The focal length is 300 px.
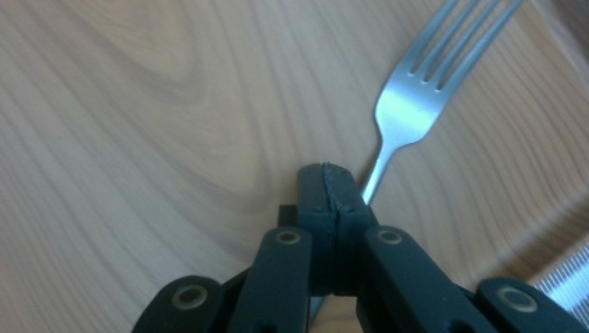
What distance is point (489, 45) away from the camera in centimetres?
11.9

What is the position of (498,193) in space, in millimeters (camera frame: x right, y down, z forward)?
(80, 11, 118)

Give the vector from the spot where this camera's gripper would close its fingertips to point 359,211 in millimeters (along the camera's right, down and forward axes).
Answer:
(7, 4, -39)

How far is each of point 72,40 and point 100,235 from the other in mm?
69

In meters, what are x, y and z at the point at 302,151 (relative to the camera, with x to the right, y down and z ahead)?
(0.003, -0.005, 0.112)

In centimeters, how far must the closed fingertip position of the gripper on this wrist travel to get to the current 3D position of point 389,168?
2.8

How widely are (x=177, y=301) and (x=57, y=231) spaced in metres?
0.082

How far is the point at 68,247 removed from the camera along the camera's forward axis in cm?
10.5

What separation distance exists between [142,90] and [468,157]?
0.125 meters

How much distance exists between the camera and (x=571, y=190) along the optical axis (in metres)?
0.120

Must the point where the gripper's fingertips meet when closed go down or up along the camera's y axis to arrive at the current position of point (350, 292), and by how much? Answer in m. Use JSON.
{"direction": "down", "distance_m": 0.025}

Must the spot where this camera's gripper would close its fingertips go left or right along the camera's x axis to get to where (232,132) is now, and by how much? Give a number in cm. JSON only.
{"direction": "left", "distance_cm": 3.1}

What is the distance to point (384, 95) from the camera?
0.113 metres

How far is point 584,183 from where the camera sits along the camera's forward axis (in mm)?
120

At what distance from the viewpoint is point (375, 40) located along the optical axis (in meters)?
0.115

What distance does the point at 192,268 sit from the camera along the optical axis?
0.357ft

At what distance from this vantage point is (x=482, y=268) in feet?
0.382

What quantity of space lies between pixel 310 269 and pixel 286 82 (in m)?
0.073

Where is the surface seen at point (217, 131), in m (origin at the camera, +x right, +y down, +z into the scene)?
(-0.028, -0.013, 0.110)

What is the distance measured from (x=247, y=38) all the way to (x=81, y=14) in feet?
0.193

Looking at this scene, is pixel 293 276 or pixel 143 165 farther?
pixel 143 165

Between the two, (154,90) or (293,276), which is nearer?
(293,276)

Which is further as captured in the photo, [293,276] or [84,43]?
[84,43]

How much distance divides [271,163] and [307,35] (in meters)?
0.050

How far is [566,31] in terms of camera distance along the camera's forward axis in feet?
0.394
